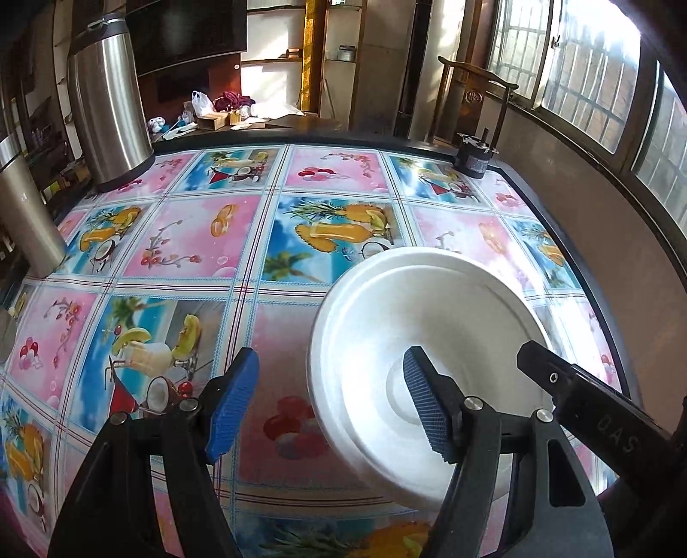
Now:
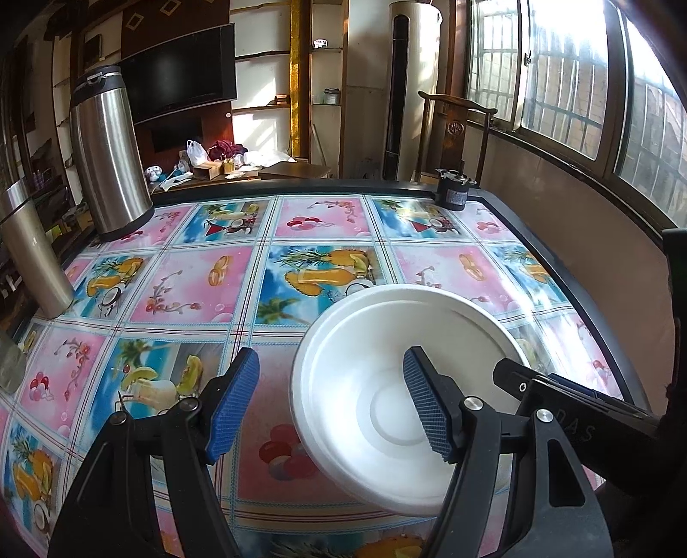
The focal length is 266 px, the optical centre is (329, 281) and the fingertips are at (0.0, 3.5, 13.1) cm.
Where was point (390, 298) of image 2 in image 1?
[413, 261]
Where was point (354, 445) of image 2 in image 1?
[368, 424]
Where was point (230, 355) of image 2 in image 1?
[232, 316]
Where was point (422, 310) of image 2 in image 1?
[447, 277]
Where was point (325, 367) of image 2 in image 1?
[342, 336]
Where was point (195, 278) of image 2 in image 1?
[196, 228]
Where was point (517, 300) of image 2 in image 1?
[534, 280]
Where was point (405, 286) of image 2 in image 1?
[430, 250]
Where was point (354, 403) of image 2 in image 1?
[370, 375]
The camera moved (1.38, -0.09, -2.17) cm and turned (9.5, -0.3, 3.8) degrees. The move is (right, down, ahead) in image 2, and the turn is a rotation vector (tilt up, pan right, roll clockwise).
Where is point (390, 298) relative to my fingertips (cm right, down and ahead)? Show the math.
In image 1: (413, 261)
Lens distortion: too large to triangulate
Depth ≈ 18.4 cm
Right of the camera = (x − centre x) × depth ÷ focal length = (390 − 329) × 18.4 ÷ 266 = 4.2 cm
Down from the camera = (y − centre y) × depth ÷ focal length = (298 − 281) × 18.4 ÷ 266 = 1.2 cm
Offset = (right, down, depth) − fingertips = (4.2, 1.2, 18.4) − (0.0, 3.5, 13.1) = (4.2, -2.3, 5.3) cm
Would the fingertips close on that exact spot? no
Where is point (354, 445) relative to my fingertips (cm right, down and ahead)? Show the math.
In image 1: (368, 424)
Lens distortion: too large to triangulate
Depth ≈ 13.8 cm
Right of the camera ≈ 1.5 cm
Down from the camera ≈ 10.0 cm
Offset = (right, down, depth) − fingertips = (1.5, 10.0, 13.8) − (0.0, 3.5, 13.1) = (1.5, 6.5, 0.7) cm
Would the fingertips close on that exact spot? no
